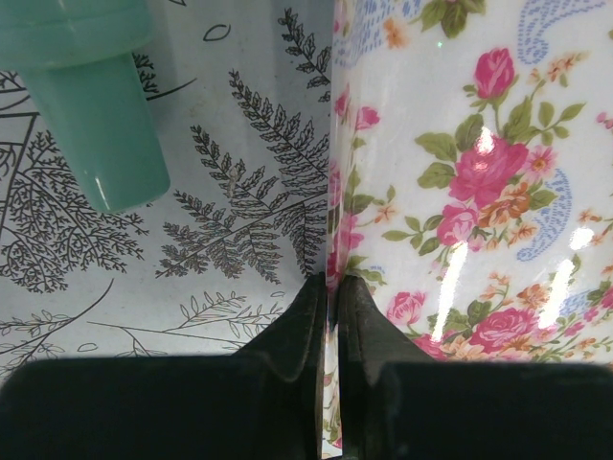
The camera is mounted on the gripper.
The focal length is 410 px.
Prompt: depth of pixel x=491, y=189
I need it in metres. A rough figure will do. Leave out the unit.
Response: 0.13

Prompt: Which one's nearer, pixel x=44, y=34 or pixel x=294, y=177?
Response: pixel x=44, y=34

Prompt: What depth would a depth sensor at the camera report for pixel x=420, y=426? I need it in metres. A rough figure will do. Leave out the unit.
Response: 0.03

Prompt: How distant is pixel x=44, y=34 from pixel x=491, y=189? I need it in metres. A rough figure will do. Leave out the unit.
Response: 0.12

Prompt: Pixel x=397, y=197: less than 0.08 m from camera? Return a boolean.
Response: False

